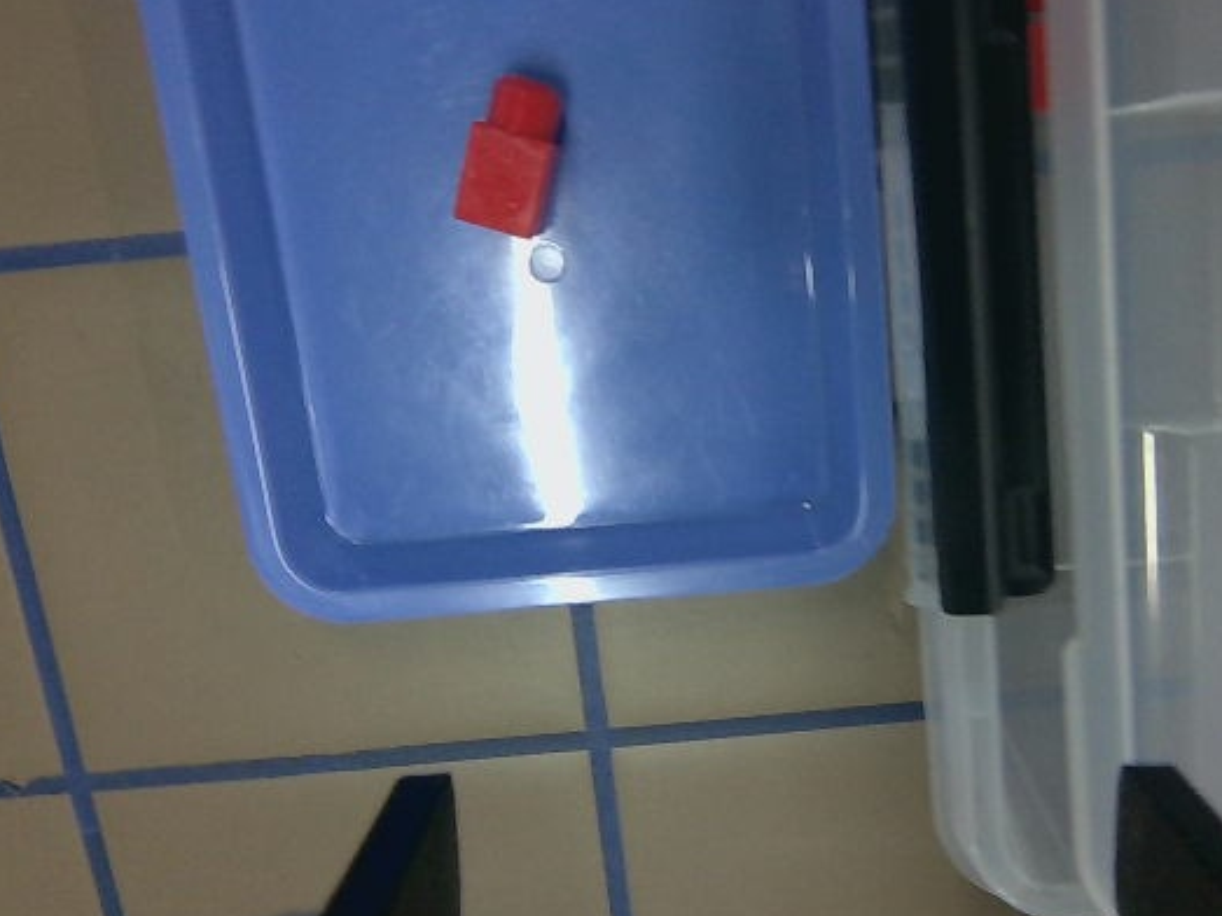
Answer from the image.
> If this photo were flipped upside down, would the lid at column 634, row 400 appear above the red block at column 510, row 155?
yes
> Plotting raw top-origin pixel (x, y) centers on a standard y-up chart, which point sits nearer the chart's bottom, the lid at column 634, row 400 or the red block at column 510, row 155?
the red block
